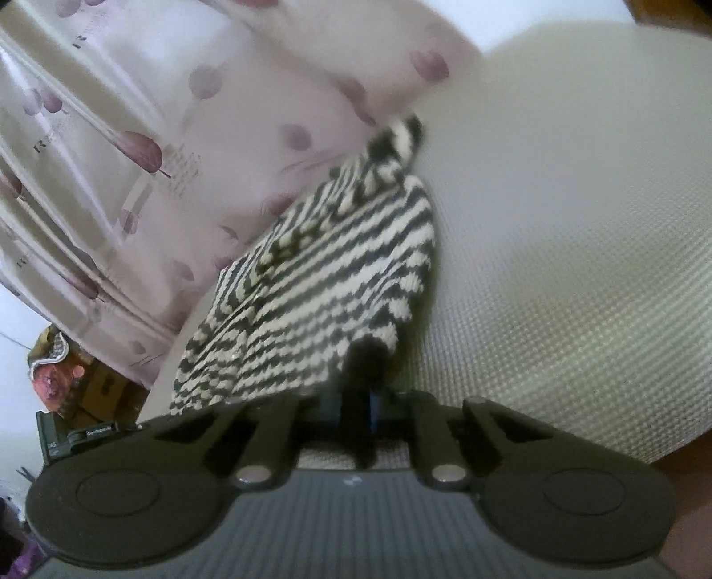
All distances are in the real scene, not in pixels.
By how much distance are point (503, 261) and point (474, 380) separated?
6.2cm

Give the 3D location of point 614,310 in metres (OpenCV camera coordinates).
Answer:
(0.097, 0.006, 0.092)

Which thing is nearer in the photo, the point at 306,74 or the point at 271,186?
the point at 306,74

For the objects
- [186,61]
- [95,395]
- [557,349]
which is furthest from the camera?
[95,395]

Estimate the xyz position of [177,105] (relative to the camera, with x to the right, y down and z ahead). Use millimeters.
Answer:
(-356, -389, 539)

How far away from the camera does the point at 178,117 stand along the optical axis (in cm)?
55.5

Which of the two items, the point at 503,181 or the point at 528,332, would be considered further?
the point at 503,181

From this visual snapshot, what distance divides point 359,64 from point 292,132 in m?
0.19

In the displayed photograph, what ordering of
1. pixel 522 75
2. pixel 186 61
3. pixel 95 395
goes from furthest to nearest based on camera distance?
pixel 95 395
pixel 186 61
pixel 522 75

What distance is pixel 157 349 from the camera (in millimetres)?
1120

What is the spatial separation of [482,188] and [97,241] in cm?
97.2

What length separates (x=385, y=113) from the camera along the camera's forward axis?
0.54 metres

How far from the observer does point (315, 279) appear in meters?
0.30

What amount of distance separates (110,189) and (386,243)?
0.83m

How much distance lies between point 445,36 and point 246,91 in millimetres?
388

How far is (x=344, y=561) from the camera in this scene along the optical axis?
0.04 m

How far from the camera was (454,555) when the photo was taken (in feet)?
0.12

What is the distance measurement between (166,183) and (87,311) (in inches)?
32.26

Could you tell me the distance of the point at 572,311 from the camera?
0.11 m

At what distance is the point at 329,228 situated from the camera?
1.181ft

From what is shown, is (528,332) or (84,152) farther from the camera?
(84,152)

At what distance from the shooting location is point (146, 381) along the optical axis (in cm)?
113.7

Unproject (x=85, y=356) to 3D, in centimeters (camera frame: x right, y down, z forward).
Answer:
(-109.5, 26.3, 103.0)
